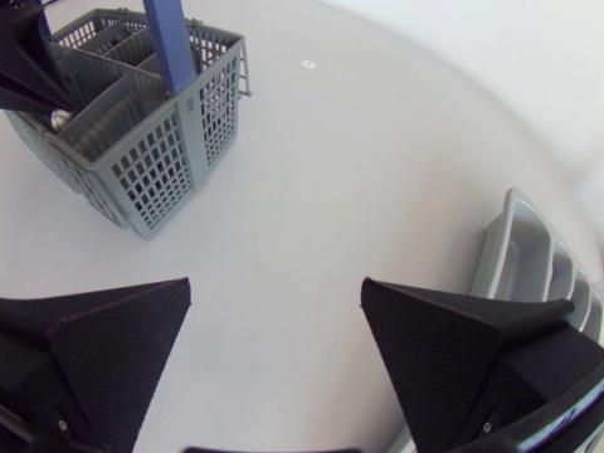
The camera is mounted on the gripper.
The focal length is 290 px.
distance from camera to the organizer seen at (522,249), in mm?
279 mm
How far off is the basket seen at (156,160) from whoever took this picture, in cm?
15.8 cm
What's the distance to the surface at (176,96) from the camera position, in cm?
14.3 cm
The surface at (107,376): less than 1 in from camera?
no
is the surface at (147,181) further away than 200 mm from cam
no
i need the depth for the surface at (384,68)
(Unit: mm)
396 mm
